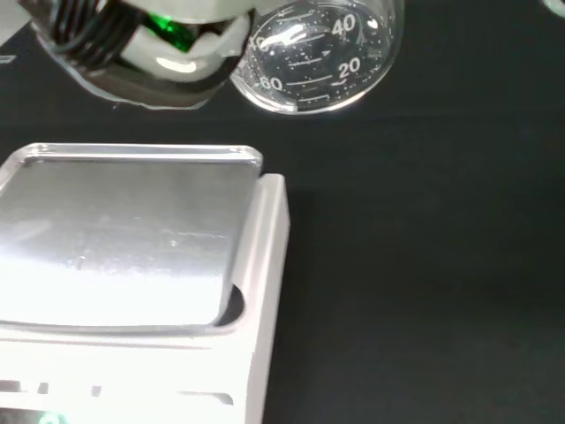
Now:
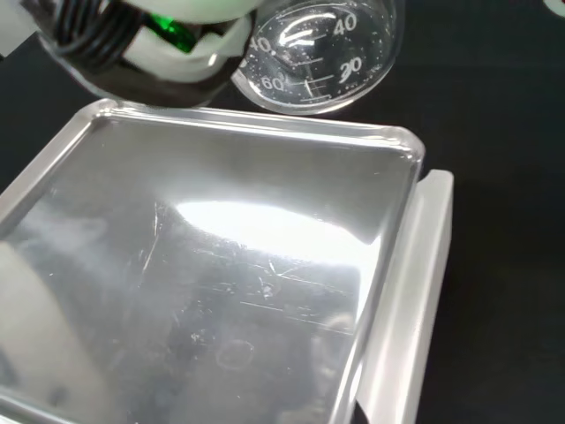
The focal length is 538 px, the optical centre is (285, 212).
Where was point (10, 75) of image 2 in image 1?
out of view
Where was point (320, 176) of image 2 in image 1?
[198, 179]
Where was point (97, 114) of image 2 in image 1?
[27, 155]
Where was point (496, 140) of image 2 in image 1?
[315, 162]
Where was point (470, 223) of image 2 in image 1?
[302, 213]
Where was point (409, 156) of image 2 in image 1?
[253, 162]
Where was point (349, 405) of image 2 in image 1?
[229, 287]
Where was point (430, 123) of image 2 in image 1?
[271, 155]
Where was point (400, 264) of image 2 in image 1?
[254, 225]
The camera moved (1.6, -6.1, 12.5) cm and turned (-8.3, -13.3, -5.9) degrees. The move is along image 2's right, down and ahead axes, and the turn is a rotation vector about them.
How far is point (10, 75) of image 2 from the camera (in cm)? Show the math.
Match in image 1: out of view, so can't triangulate
Estimated depth ~ 49.4 cm
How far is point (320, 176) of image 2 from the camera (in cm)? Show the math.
Match in image 1: (198, 179)
Lens distortion: small
Without the rotation = (198, 179) rotated by (8.3, 13.3, 5.9) degrees = (331, 98)
Parallax in y = 98 - 176 = -78 px
Pixels from centre = 98 - 212 = -114 px
Depth = (focal length * move down - pixels from centre * move ahead) / parallax = (538 * (-6.1) - (-114) * 12.5) / (-78) = (-3281.8 - (-1425)) / (-78) = -1856.8 / (-78) = 23.8 cm
